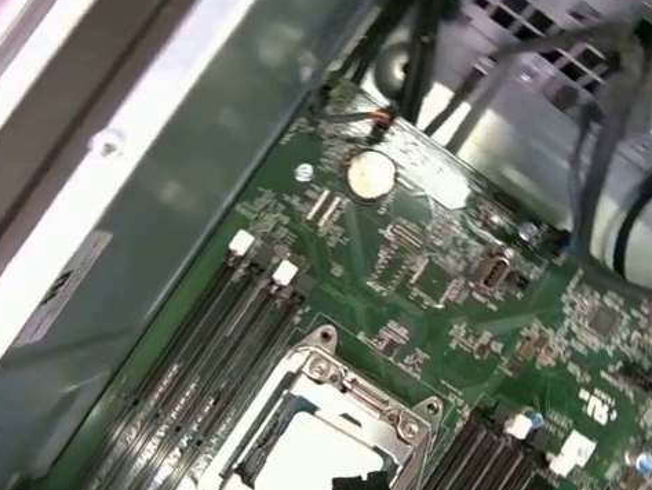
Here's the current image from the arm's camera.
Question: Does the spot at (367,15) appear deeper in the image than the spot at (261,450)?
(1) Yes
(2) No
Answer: 1

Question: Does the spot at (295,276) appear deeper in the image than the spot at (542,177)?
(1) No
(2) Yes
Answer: 1

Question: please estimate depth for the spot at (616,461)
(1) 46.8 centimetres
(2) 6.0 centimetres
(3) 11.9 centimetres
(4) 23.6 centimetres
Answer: 4

